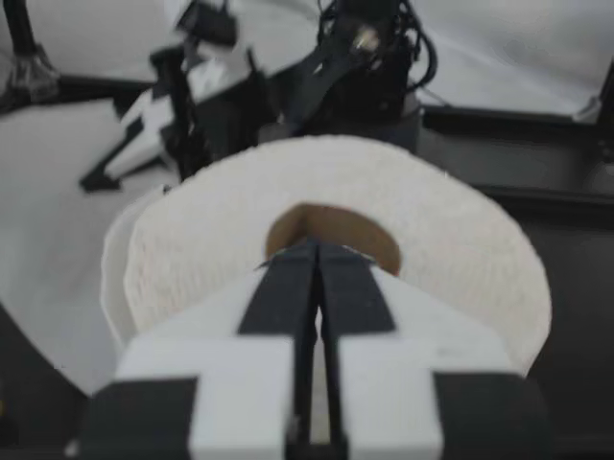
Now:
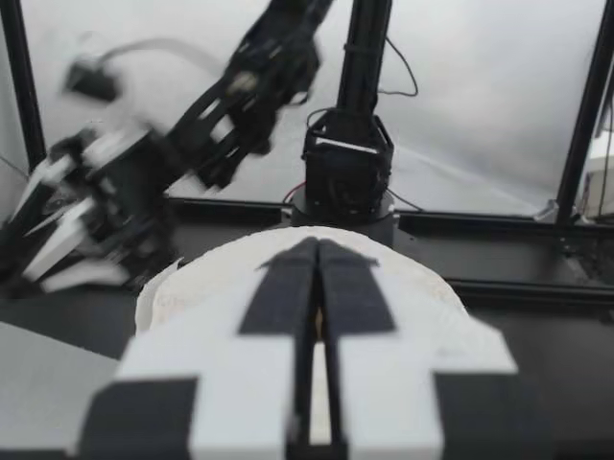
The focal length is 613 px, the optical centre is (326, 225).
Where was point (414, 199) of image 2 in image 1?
[442, 93]
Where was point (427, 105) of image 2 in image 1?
out of view
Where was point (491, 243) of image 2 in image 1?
[524, 145]
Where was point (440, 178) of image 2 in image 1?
[471, 69]
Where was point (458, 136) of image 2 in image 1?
[494, 21]
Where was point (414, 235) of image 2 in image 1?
[440, 133]
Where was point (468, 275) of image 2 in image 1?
[498, 180]
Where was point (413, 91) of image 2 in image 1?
out of view
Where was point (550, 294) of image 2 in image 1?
[587, 204]
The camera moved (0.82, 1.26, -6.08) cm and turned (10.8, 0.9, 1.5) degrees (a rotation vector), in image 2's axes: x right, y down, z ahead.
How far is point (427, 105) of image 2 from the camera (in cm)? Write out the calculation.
Match in image 1: out of view, so can't triangulate
Depth ~ 85.0 cm
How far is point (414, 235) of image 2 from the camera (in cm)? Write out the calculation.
Match in image 1: (440, 133)
Lens distortion: small
Without the rotation = (440, 133) rotated by (-10.8, -0.9, -1.5) degrees = (428, 247)
Disparity in x = 428 - 414 = 14 px
Pixels from centre = 428 - 326 = 102 px
Depth = (focal length * move right - pixels from centre * move ahead) / disparity = (613 * 0.82 - 102 * (-6.08)) / 14 = (502.66 - (-620.16)) / 14 = 1122.82 / 14 = 80.2 cm
